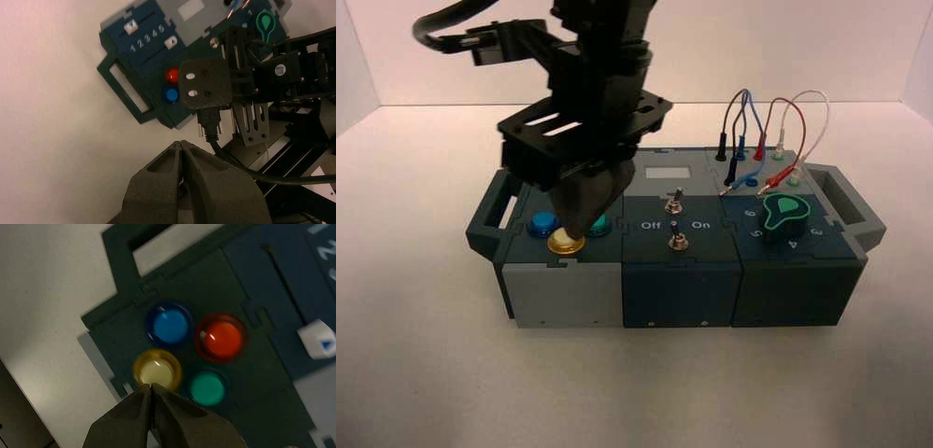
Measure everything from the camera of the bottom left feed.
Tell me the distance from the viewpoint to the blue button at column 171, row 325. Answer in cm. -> I'd estimate 13.9 centimeters.
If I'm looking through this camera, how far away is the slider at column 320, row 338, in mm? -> I'd say 126 millimeters.
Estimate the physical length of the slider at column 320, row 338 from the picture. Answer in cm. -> Roughly 2.2 centimeters at its longest.
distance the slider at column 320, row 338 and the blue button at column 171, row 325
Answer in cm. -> Estimated: 8.4 centimeters.
